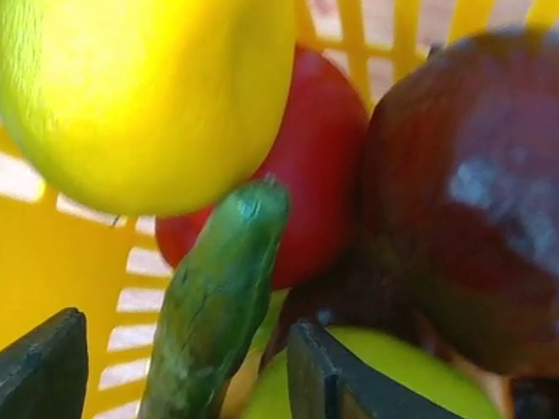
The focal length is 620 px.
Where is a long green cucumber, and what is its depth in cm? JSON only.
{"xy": [218, 293], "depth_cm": 14.6}
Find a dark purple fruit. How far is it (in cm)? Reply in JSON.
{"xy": [521, 200], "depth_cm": 12.8}
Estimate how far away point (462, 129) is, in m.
0.133
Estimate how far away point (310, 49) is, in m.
0.183
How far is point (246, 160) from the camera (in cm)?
13.8
